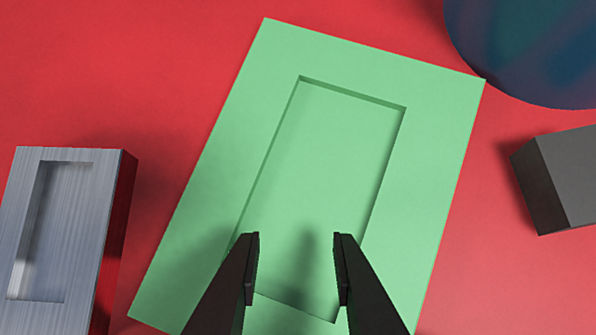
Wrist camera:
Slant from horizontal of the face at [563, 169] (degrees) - 0°
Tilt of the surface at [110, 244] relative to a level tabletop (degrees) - 90°
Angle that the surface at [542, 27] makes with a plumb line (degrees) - 0°
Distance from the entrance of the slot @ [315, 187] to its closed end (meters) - 0.004 m
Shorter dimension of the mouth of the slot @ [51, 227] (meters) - 0.019 m
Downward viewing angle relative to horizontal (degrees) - 72°
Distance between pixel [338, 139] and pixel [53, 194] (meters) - 0.102 m
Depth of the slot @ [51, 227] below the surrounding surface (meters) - 0.005 m
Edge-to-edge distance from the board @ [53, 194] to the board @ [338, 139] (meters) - 0.009 m
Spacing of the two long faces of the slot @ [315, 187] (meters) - 0.040 m
